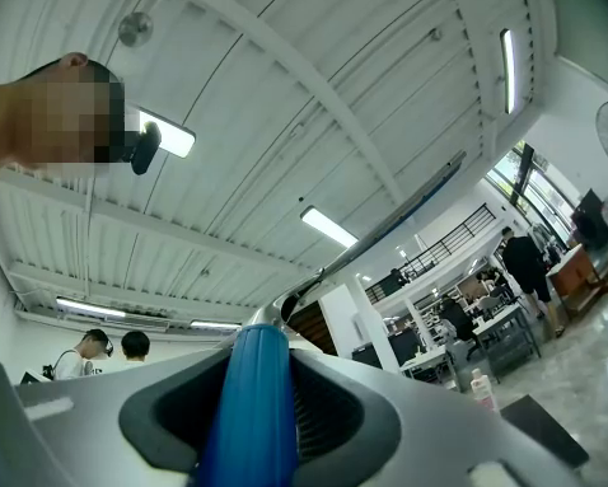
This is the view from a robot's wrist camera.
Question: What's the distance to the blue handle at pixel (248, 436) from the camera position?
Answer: Around 5 centimetres.

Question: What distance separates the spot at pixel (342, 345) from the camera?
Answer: Around 380 centimetres.

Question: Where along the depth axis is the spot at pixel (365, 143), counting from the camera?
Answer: Around 178 centimetres.

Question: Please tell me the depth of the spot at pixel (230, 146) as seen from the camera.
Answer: Around 153 centimetres.

